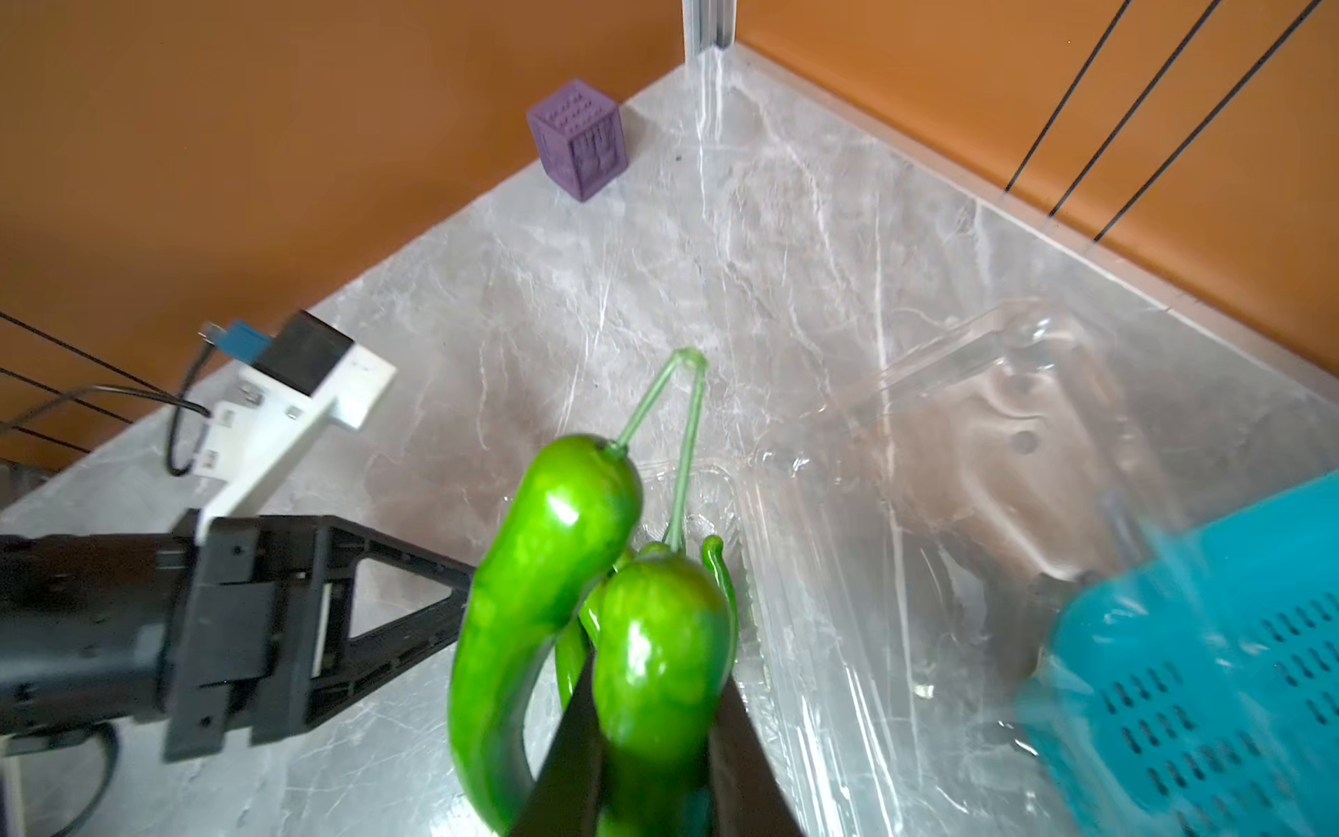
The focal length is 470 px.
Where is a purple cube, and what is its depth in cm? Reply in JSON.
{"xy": [574, 120], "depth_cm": 37.2}
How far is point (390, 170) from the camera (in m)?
0.397
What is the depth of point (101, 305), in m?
0.340
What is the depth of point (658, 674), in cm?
7.0
